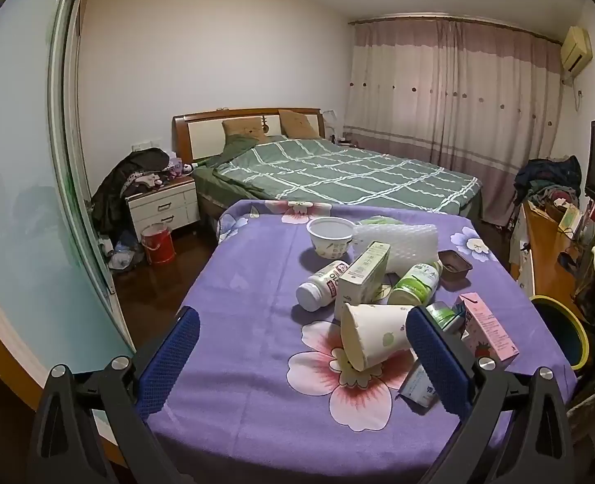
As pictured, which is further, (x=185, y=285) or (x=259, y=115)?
(x=259, y=115)

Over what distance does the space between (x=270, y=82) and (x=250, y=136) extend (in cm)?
81.3

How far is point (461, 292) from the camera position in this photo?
368 mm

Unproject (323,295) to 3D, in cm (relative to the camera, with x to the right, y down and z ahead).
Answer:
(3.4, 7.1, 33.2)

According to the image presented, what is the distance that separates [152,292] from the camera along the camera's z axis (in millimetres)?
1429

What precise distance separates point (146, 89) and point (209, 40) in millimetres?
779

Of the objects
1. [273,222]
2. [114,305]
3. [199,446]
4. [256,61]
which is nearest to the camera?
[199,446]

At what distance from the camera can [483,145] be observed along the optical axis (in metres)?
2.185

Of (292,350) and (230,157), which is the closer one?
(292,350)

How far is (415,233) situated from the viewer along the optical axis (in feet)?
1.257

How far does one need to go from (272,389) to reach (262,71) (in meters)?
2.859

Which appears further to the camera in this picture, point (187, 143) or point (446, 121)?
point (446, 121)

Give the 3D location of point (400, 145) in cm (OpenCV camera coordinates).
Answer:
(136.4, -127.3, 298.1)

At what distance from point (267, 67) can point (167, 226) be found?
6.485 ft

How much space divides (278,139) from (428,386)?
8.389 feet

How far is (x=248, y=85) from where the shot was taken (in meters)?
2.235

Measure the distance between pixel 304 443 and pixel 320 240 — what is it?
318 millimetres

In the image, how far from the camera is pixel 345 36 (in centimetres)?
272.4

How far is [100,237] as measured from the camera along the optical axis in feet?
4.850

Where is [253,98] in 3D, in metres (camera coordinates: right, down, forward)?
(-0.461, -1.509, 2.339)

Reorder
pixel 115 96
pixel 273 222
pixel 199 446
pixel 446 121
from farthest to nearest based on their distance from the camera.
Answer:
1. pixel 446 121
2. pixel 115 96
3. pixel 273 222
4. pixel 199 446

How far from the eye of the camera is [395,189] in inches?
55.72

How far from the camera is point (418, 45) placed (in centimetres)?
222.3
